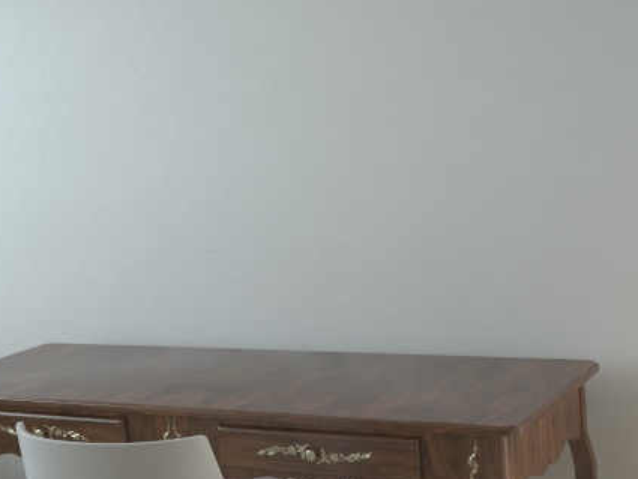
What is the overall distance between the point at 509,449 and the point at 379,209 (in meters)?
0.85

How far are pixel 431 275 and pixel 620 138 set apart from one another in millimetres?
518

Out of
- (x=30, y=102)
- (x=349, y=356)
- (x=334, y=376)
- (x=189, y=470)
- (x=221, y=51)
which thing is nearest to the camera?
(x=189, y=470)

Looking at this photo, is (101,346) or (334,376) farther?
(101,346)

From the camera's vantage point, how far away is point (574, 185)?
286 centimetres

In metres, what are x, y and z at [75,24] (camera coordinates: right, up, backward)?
(-0.62, 0.55, -3.37)

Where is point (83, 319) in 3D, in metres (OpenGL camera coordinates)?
(-0.62, -0.21, -3.49)

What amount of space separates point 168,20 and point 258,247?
60 cm

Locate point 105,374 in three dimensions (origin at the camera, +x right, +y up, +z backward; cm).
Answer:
(-48, -31, -298)

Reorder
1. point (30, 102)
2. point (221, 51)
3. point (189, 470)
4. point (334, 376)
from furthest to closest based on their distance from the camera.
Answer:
point (30, 102)
point (221, 51)
point (334, 376)
point (189, 470)

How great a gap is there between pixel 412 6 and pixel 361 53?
0.52 feet

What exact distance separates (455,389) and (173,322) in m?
0.98

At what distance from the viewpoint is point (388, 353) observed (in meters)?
3.00

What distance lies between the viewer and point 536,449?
8.26 ft

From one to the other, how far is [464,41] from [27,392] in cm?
122

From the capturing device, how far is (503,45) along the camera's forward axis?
9.48ft

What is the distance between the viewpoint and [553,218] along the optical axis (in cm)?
290

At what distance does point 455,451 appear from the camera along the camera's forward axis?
2.39 meters

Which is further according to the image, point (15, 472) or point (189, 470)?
point (15, 472)

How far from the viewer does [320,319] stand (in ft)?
10.4

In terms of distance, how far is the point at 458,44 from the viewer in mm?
2933

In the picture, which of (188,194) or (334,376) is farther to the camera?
(188,194)

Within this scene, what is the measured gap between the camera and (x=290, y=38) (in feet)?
10.2
